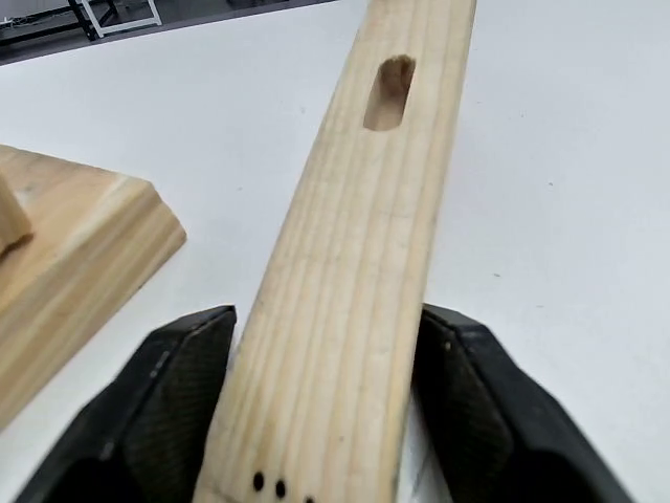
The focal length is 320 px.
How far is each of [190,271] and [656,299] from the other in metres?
0.154

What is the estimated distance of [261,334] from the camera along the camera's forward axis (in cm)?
7.4

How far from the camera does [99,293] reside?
4.10 inches

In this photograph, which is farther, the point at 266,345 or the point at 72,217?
the point at 72,217

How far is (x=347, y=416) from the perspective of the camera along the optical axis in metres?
0.063

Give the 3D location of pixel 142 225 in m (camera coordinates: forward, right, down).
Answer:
(0.111, -0.064, -0.019)

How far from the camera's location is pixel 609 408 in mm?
80

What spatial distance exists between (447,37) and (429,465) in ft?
0.413

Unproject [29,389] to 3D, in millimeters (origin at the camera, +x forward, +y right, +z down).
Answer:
(91, -87, 31)

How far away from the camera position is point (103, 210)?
0.102 m

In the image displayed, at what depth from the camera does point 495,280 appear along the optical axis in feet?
0.340

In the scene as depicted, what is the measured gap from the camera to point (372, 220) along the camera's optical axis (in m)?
0.081

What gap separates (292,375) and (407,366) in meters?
0.024

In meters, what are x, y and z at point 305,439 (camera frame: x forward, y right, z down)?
(0.062, -0.005, 0.031)

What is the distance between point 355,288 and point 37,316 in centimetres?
9.1

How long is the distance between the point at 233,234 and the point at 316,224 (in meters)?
0.055

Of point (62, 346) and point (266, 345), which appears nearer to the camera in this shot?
point (266, 345)

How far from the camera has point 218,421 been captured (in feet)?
0.228

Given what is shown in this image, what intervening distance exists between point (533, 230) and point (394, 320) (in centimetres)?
7.8

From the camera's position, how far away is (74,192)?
0.109 m
